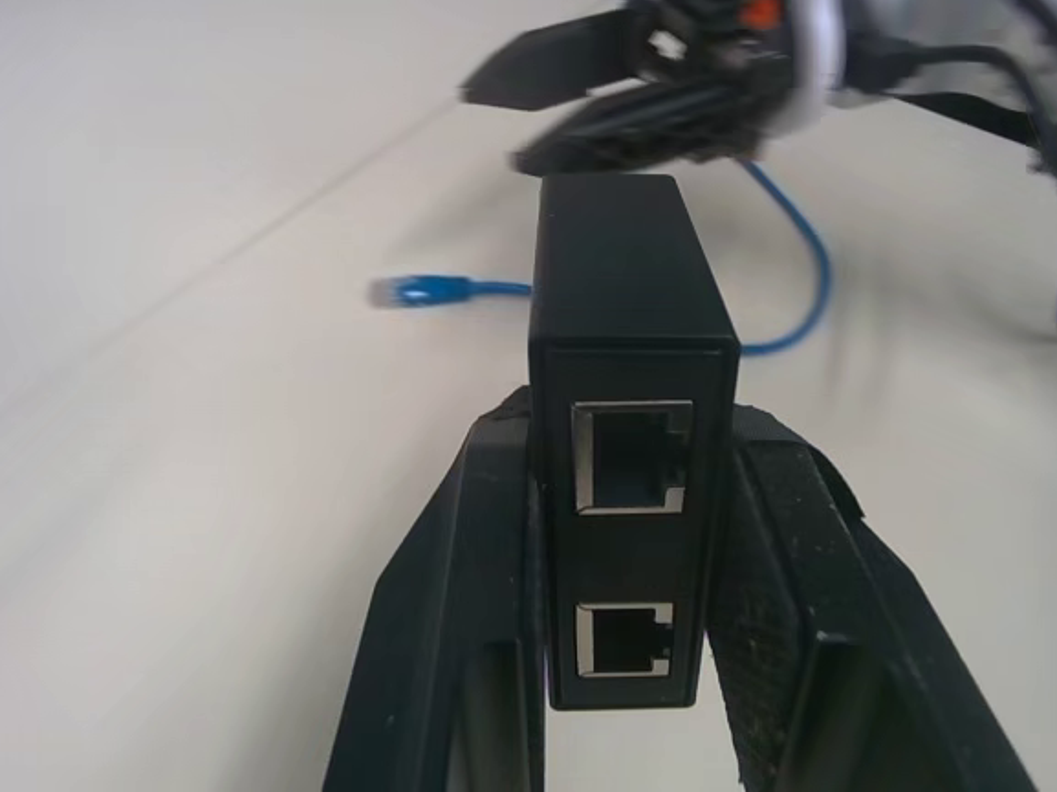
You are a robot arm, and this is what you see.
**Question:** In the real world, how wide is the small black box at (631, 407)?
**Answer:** roughly 0.020 metres

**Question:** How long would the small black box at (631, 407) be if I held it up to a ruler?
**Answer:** roughly 0.072 metres

